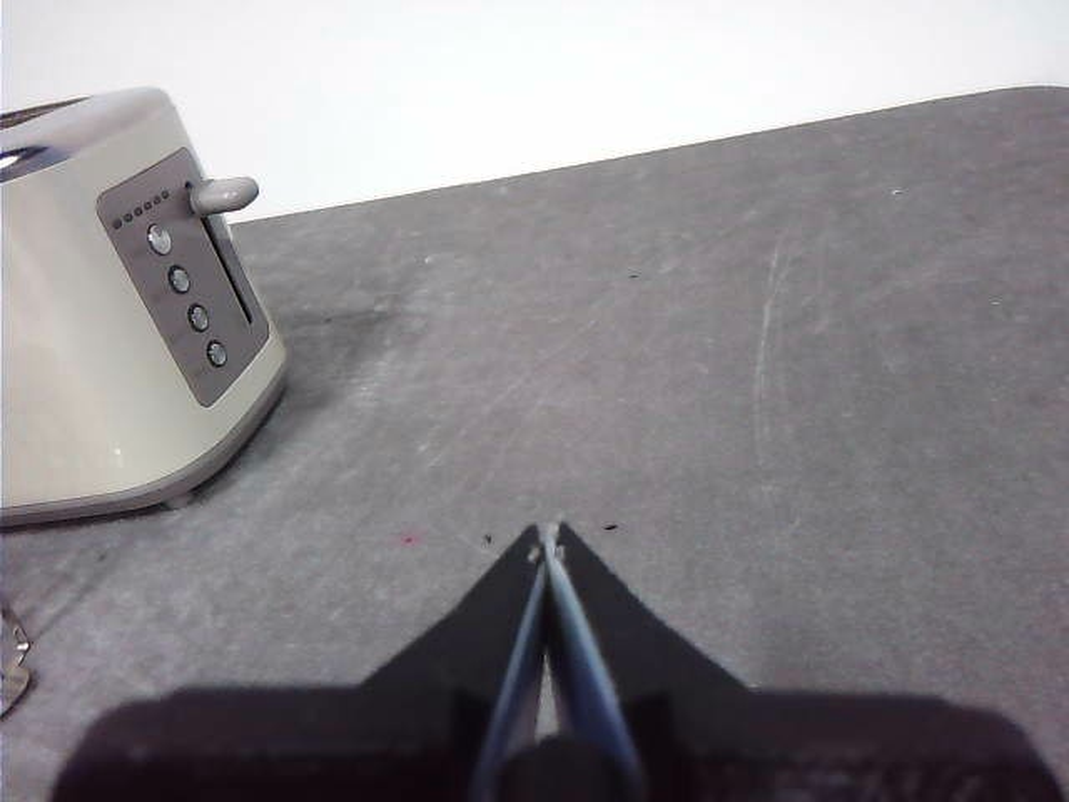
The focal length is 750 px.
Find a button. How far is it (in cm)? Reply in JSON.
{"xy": [157, 234], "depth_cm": 34.9}
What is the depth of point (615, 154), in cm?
73.6
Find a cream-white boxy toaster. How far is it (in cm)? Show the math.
Position in the image: (142, 366)
Endpoints: (142, 89), (142, 505)
Span in the image = 505 - 89 = 416 px
True span ≈ 20.0 cm
Depth = focal length × true span / span in the image = 750 × 20.0 / 416 = 36.1 cm
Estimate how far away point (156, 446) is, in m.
0.357
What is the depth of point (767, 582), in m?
0.269
